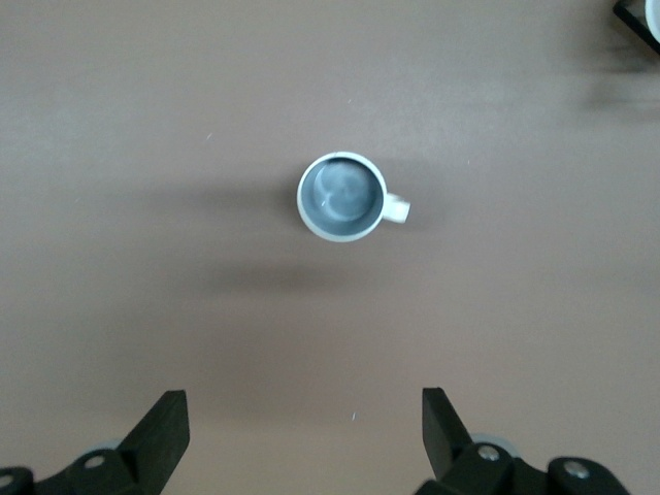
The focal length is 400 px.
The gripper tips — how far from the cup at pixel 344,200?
31.9 centimeters.
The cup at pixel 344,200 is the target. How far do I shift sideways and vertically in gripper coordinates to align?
2.8 centimeters right, 8.1 centimeters up.
